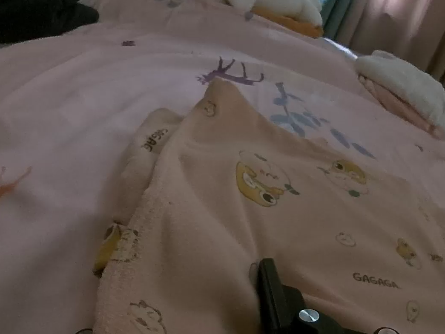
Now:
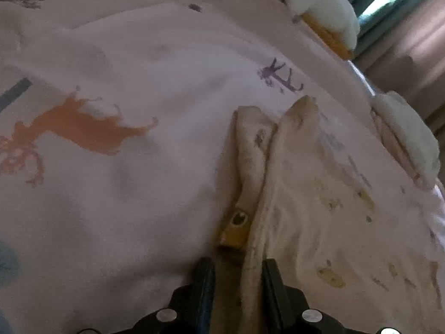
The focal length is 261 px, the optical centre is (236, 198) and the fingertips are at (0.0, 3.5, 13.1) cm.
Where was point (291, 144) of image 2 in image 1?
[202, 135]
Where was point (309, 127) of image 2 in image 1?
[234, 111]
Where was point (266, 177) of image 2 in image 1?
[152, 176]
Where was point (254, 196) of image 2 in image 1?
[132, 201]
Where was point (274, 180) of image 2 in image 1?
[161, 178]
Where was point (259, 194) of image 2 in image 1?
[139, 197]
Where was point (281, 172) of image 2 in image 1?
[177, 166]
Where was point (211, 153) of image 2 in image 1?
[99, 176]
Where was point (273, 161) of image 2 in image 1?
[163, 157]
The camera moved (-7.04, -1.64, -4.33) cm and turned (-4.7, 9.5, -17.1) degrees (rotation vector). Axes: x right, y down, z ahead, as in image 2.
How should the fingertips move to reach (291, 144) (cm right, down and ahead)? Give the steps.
In image 1: (202, 135)
Lens distortion: small
Without the rotation = (202, 135) rotated by (4.7, -9.5, 17.1) degrees = (181, 95)
Parallax in x = 181 - 291 = -110 px
Pixels from centre = 181 - 236 = -55 px
Depth = (focal length × move right - pixels from centre × move ahead) / parallax = (261 × (-7.04) - (-55) × (-4.33)) / (-110) = (-1837.44 - 238.15) / (-110) = -2075.59 / (-110) = 18.9 cm
Right of the camera = (x - centre x) × depth / focal length = (291 - 236) × 18.9 / 261 = 4.0 cm
Down from the camera = (y - centre y) × depth / focal length = (144 - 198) × 18.9 / 261 = -3.9 cm
Offset = (right, down, depth) - fingertips = (4.0, -3.9, 18.9) - (0.0, 3.5, 13.1) = (4.0, -7.4, 5.8) cm
Between the fingers? no
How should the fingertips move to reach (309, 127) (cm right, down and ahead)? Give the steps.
In image 1: (234, 111)
Lens distortion: small
Without the rotation = (234, 111) rotated by (4.7, -9.5, 17.1) degrees = (220, 83)
Parallax in x = 220 - 309 = -89 px
Pixels from centre = 220 - 236 = -16 px
Depth = (focal length × move right - pixels from centre × move ahead) / parallax = (261 × (-7.04) - (-16) × (-4.33)) / (-89) = (-1837.44 - 69.28) / (-89) = -1906.72 / (-89) = 21.4 cm
Right of the camera ≈ 6.3 cm
Down from the camera ≈ -6.2 cm
Offset = (right, down, depth) - fingertips = (6.3, -6.2, 21.4) - (0.0, 3.5, 13.1) = (6.3, -9.7, 8.3) cm
Between the fingers? no
